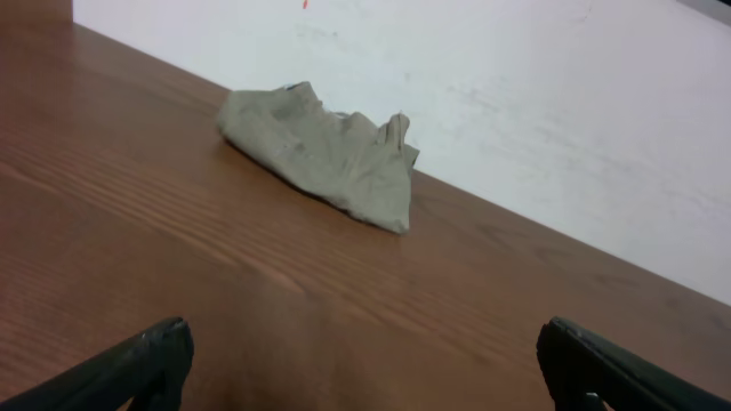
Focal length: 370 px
The sideways correction needed to align the end effector with the cloth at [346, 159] is 0.027 m to the left.
Depth-wise, along the approach, the cloth lies in front of the fingers by 0.370 m.
